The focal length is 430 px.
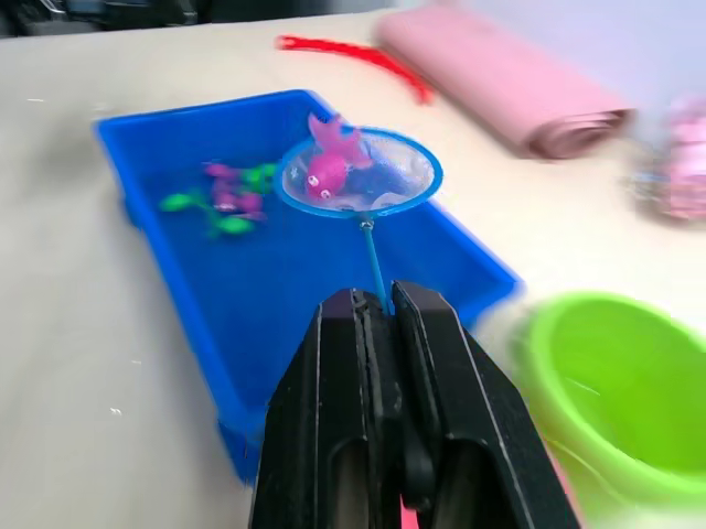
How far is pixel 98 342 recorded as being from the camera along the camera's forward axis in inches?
11.31

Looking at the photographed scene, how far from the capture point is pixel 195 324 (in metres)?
0.226

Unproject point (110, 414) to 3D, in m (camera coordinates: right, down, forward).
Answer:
(-0.146, 0.093, 0.256)

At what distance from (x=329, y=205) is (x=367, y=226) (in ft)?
0.061

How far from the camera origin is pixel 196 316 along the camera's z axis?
0.230 metres

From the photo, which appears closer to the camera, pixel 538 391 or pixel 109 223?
pixel 538 391

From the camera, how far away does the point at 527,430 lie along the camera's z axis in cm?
5.9

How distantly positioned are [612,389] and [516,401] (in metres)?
0.241

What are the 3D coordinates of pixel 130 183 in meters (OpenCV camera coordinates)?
(-0.156, -0.054, 0.300)

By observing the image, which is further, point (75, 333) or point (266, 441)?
point (75, 333)

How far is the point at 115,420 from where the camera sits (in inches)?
10.00

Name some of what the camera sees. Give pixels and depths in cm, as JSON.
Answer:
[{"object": "pink fish", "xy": [330, 165], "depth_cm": 19.2}]

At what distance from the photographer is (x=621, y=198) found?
1.518 feet

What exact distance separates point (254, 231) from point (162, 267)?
0.102 metres

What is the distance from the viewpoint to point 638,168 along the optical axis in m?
0.509

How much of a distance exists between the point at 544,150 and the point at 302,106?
0.985ft

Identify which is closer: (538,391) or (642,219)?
(538,391)

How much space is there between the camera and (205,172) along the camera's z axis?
38.9 cm
